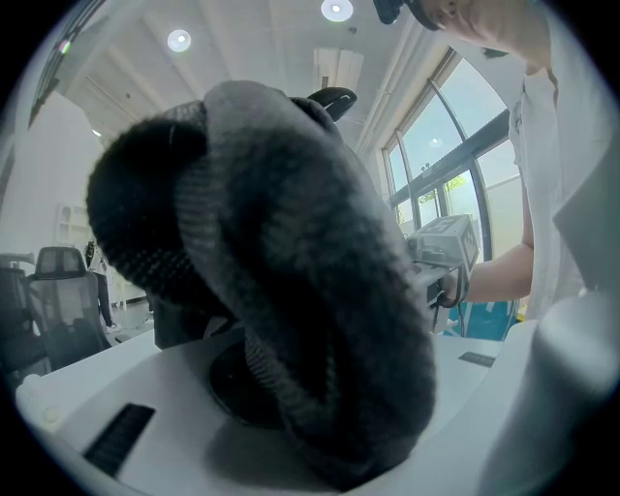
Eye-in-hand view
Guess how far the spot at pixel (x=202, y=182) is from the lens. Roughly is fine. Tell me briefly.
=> The distance between the lens and the spot at pixel (x=202, y=182) is 10 centimeters.
